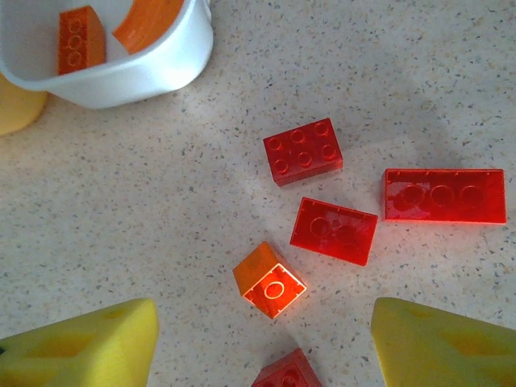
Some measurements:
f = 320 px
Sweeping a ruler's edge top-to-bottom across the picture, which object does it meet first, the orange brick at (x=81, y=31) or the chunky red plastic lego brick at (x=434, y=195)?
the orange brick
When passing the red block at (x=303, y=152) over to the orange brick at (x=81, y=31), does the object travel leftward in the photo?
yes
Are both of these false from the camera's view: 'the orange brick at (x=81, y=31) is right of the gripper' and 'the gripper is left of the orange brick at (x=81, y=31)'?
yes
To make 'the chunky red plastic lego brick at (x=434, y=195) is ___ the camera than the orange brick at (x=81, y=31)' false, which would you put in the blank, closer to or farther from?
farther from
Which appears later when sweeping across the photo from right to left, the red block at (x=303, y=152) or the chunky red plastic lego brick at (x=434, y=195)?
the red block
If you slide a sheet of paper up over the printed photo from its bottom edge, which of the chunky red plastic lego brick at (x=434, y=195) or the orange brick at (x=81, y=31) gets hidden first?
the chunky red plastic lego brick
